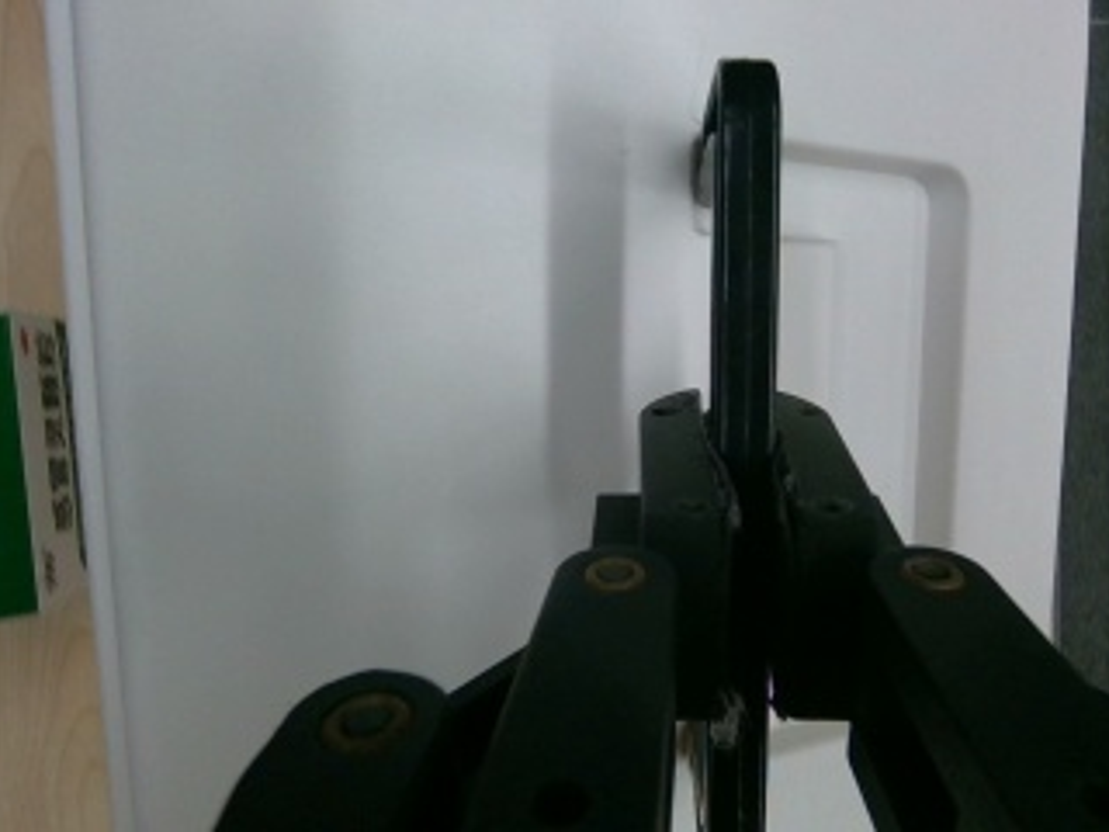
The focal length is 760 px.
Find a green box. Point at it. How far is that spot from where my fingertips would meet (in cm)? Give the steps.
Where the fingertips would meet: pixel (727, 459), depth ≈ 11.2 cm
Green box: pixel (8, 511), depth ≈ 20.6 cm
Ahead = object depth − fingertip depth = 20.6 − 11.2 = 9.4 cm
Right of the fingertips ≈ -19.0 cm
Down from the fingertips ≈ 2.0 cm
Distance = √(ahead² + right² + down²) = √(9.4² + (-19.0)² + 2.0²) = 21.3 cm
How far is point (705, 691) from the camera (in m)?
0.078
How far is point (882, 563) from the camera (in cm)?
7.3
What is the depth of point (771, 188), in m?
0.085
